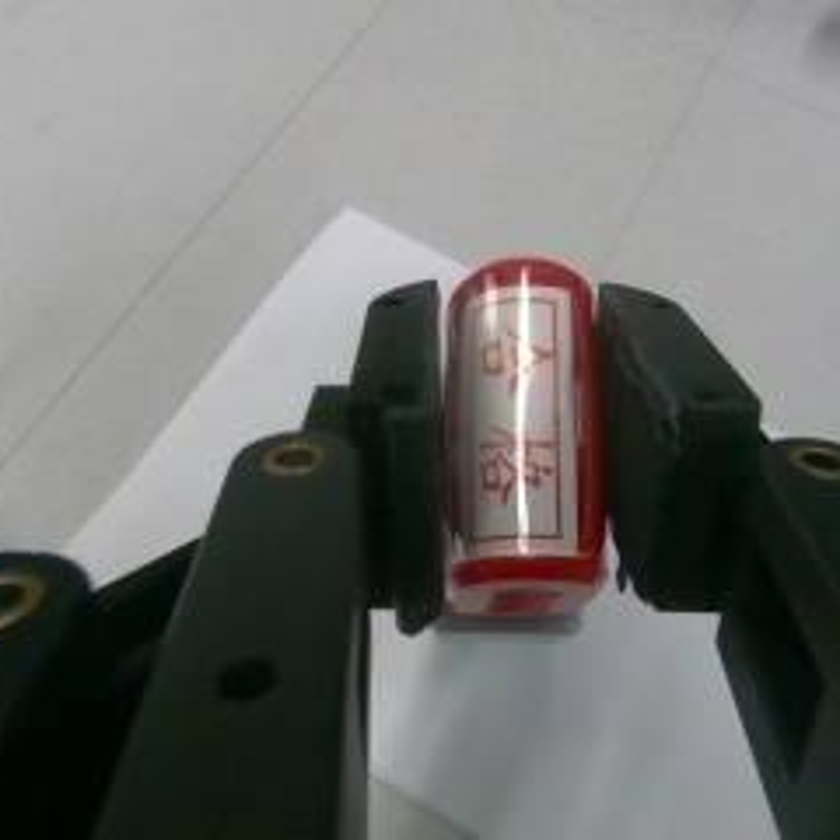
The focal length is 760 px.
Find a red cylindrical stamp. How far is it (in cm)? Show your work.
Pixel: (523, 463)
Endpoints: (517, 260), (528, 613)
Size in the image = √((528 - 517)² + (613 - 260)²) = 353 px
True size ≈ 5.0 cm
Depth = focal length × true size / size in the image = 760 × 5.0 / 353 = 10.8 cm
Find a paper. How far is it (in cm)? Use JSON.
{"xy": [572, 740], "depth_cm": 14.3}
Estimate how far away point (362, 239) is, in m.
0.18
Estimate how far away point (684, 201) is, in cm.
19.6
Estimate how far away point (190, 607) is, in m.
0.06
